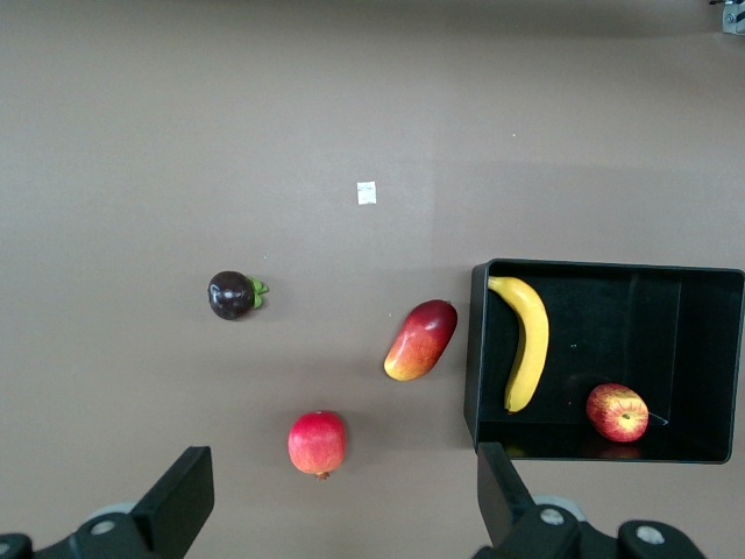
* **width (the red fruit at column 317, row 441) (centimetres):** 7
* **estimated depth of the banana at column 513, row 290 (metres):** 0.59
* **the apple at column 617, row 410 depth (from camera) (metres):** 0.58
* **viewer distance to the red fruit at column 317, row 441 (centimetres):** 56
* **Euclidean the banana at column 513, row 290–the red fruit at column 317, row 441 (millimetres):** 317
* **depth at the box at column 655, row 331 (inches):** 25
